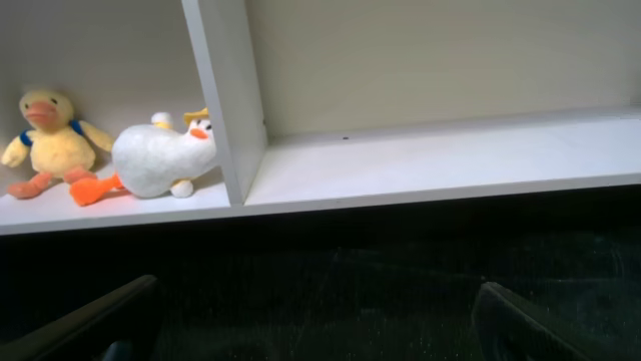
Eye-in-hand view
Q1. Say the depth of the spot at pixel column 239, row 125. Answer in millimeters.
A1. Around 330mm.

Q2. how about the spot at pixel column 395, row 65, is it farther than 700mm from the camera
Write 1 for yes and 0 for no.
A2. 0

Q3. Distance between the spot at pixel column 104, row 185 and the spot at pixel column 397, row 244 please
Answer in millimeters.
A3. roughly 324mm

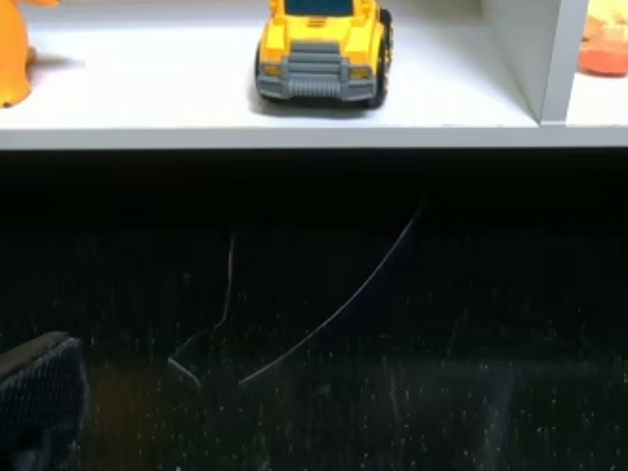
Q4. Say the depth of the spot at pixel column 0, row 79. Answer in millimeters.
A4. Around 314mm.

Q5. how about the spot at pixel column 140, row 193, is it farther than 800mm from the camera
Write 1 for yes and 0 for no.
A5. 0

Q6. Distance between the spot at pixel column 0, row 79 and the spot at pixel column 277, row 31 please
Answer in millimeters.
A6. roughly 146mm

